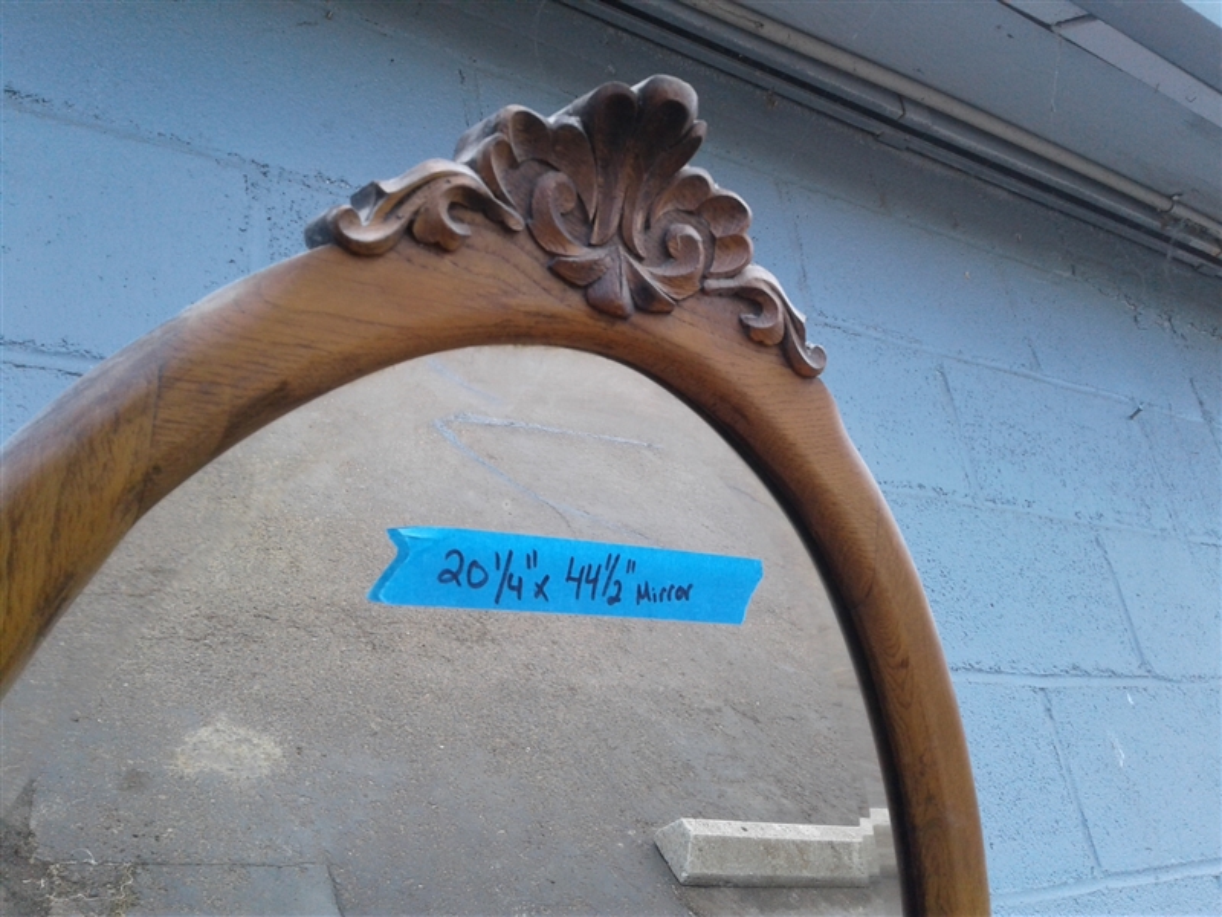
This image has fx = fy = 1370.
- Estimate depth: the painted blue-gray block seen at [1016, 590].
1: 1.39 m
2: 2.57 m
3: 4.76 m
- 1
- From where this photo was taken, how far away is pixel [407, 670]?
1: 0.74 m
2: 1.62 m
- 1
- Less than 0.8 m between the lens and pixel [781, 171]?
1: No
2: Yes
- 1
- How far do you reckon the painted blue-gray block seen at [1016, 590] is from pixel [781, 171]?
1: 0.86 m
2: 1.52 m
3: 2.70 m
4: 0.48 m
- 4
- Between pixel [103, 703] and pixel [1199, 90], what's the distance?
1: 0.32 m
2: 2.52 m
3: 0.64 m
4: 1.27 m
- 4
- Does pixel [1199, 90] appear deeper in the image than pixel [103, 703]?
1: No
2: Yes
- 2
